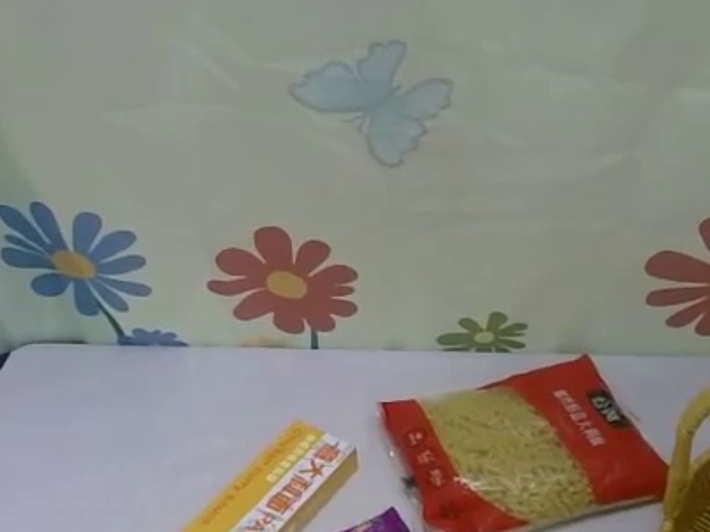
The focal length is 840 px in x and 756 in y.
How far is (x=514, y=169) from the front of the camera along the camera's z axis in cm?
71.3

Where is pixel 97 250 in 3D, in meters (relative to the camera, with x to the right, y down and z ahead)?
(-0.248, -0.015, 0.806)

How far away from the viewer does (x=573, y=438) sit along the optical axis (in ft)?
2.365

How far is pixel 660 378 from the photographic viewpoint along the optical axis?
878mm

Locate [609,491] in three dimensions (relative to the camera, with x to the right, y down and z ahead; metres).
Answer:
(0.215, 0.213, 0.694)

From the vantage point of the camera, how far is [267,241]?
2.607 ft

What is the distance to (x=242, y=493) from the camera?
0.705m

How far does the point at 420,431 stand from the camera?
73.5 cm

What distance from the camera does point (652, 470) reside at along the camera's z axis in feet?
2.298

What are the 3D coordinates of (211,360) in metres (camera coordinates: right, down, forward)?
(-0.157, 0.116, 0.909)

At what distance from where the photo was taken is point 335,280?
0.817m

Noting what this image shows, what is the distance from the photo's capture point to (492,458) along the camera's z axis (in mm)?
713
